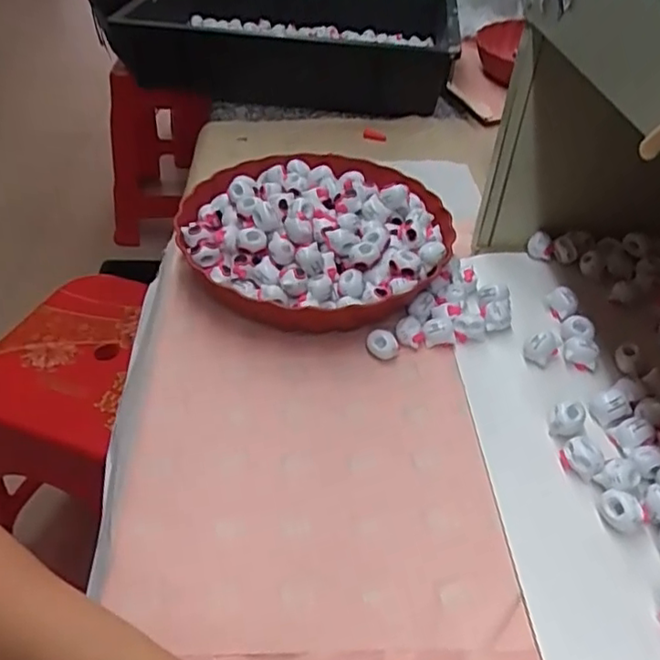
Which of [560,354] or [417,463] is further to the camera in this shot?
[560,354]

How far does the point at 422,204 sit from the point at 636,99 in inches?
8.08

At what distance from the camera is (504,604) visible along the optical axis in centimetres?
35.9

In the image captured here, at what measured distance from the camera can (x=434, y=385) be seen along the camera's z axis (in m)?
0.493

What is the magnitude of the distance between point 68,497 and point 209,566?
0.492 meters

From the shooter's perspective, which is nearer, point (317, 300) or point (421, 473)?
point (421, 473)

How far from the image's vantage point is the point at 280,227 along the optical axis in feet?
1.733

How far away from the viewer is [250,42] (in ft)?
2.837

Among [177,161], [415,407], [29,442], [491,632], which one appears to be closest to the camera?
[491,632]

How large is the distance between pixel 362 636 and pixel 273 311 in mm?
242

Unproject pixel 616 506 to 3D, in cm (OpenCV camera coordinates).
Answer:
(17.3, 10.6, 37.5)

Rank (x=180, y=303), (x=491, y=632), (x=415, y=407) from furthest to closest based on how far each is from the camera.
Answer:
(x=180, y=303) > (x=415, y=407) > (x=491, y=632)

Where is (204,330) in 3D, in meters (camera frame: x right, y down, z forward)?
(-0.108, 0.000, 0.531)

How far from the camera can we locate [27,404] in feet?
2.475

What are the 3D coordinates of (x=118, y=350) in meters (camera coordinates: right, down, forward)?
(-0.294, 0.029, 0.852)

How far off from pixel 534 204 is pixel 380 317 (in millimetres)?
198

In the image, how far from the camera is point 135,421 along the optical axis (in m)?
0.471

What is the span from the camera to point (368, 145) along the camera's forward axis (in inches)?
32.57

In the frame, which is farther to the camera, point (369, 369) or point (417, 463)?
point (369, 369)

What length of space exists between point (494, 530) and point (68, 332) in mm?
717

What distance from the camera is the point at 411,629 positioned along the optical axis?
343 mm

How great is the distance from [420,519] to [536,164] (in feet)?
1.103

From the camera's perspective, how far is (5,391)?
30.78 inches
